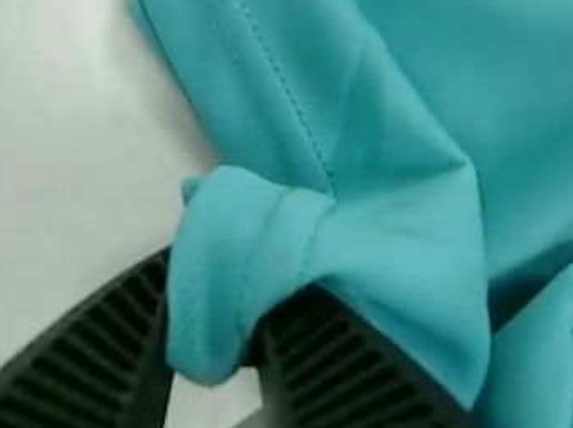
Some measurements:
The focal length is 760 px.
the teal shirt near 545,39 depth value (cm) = 15
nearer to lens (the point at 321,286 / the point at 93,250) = point at 321,286
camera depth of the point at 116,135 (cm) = 17
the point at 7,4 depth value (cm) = 17
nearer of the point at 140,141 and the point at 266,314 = point at 266,314
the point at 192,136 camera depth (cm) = 17
